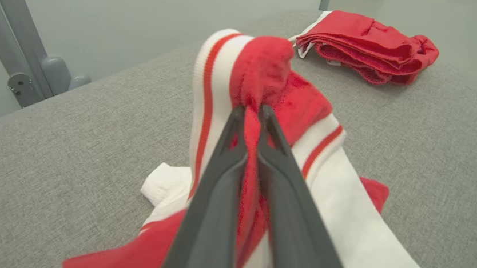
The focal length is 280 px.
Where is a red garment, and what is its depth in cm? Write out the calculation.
Pixel: (351, 40)
Opposite edges: (309, 30), (424, 68)
Apparent size = √((424 − 309)² + (68 − 30)²) = 121 px
Actual size ≈ 12.9 cm
Depth = focal length × actual size / apparent size = 280 × 12.9 / 121 = 29.9 cm
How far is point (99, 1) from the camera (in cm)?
51.2
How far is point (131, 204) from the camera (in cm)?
18.2
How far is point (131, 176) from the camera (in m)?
0.197
